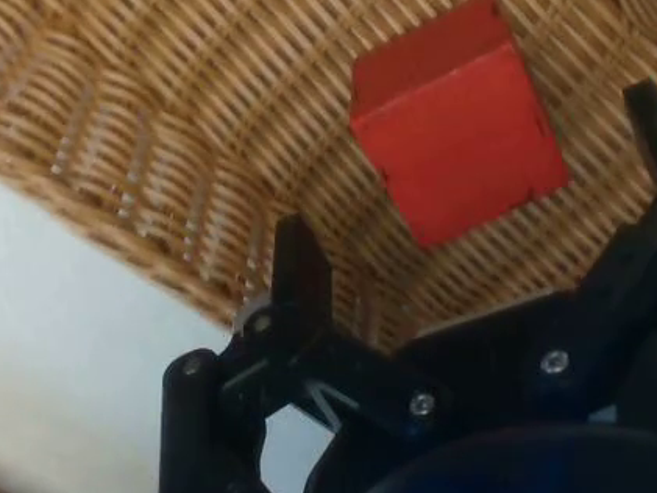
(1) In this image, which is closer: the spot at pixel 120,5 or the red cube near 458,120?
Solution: the red cube near 458,120
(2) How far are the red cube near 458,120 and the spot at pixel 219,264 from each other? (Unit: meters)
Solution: 0.097m
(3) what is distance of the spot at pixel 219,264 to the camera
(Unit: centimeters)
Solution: 31.6cm
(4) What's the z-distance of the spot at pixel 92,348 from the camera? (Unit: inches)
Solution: 16.1in
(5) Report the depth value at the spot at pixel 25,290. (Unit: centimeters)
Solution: 39.3cm
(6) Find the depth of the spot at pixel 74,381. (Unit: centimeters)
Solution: 41.9cm
